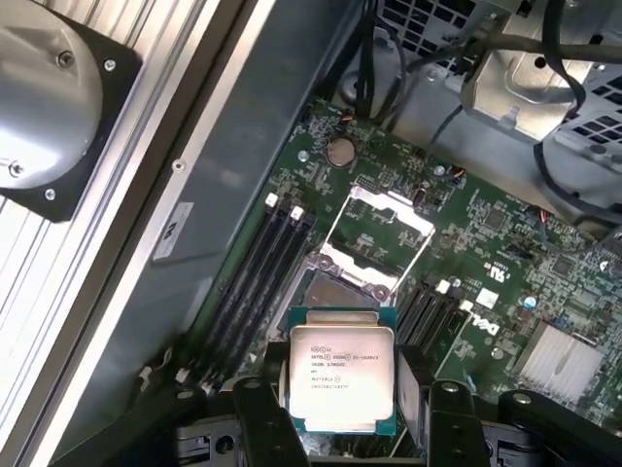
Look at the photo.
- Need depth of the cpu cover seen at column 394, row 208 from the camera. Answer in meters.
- about 0.280 m
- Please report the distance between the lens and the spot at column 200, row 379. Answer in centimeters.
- about 28.6 cm
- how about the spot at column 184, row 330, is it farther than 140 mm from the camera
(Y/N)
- Y
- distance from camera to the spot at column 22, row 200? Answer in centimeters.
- about 32.2 cm
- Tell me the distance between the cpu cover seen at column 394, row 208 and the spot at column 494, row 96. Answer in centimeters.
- about 10.4 cm
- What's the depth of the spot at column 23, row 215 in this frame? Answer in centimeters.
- about 33.4 cm
